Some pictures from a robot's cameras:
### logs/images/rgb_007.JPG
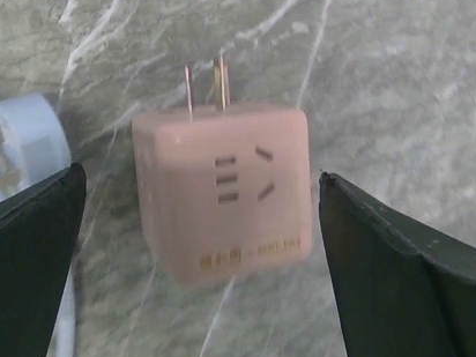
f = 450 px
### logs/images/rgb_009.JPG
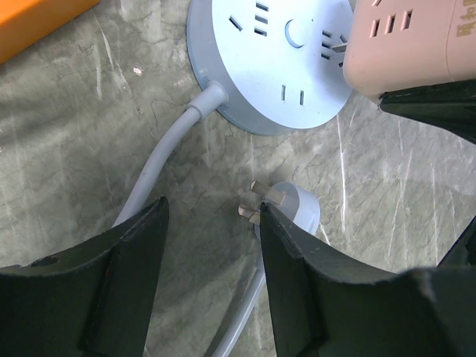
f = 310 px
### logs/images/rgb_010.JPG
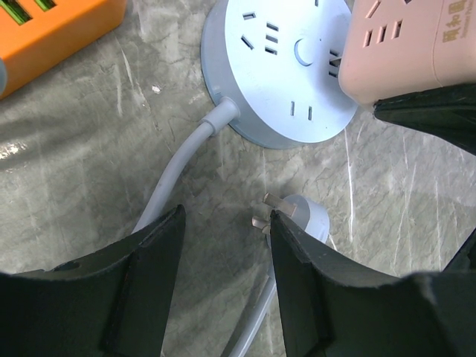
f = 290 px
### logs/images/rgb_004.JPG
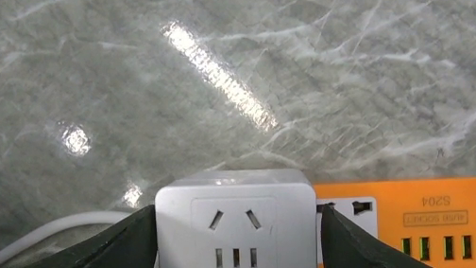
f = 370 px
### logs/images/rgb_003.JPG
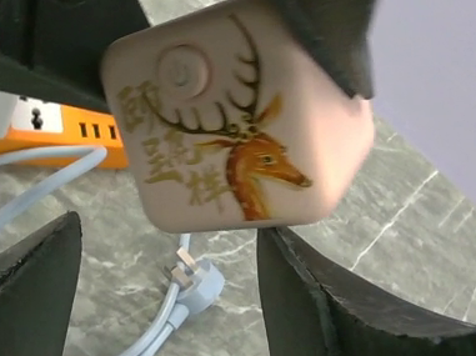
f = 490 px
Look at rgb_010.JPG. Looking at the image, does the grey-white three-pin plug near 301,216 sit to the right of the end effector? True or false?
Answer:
True
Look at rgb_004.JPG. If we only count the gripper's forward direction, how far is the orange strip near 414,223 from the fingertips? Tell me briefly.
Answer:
About 0.8 inches, forward only.
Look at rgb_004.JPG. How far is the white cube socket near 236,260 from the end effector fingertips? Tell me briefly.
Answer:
That's about 0.8 inches.
